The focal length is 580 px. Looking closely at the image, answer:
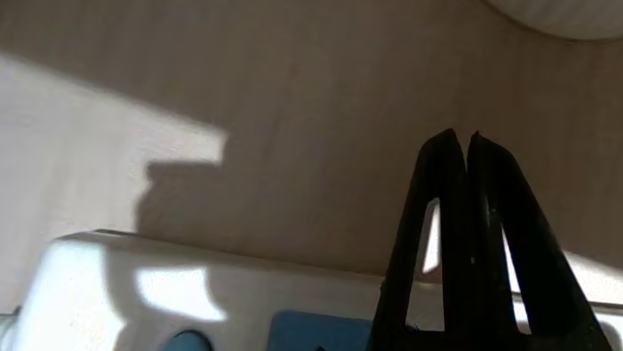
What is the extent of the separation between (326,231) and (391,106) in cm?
3.9

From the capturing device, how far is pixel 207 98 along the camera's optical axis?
167 mm

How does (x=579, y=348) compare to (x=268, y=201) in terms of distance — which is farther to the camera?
(x=268, y=201)

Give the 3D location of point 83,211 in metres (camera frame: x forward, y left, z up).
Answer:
(0.164, 0.059, -0.010)

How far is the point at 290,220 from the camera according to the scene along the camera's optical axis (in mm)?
160

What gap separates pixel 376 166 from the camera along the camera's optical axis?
0.16m

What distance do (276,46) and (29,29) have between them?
65 millimetres

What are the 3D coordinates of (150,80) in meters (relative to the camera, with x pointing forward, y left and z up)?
(0.169, 0.043, 0.026)

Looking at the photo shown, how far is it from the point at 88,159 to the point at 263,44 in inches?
2.20

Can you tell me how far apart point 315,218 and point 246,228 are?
0.061 ft

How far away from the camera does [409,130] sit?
0.16 metres

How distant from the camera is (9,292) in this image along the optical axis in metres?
0.16

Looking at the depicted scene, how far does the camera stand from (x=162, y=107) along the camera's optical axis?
0.550 ft

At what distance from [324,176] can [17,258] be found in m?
0.08

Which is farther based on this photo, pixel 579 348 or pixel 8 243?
pixel 8 243

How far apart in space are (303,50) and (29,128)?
0.07 m

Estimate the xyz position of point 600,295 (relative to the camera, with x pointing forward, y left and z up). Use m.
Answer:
(0.148, -0.079, -0.033)

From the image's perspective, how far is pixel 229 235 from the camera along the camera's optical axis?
16.1 cm

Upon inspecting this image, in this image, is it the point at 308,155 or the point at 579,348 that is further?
the point at 308,155

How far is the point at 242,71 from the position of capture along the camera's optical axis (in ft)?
0.55

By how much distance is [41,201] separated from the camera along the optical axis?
0.16 meters
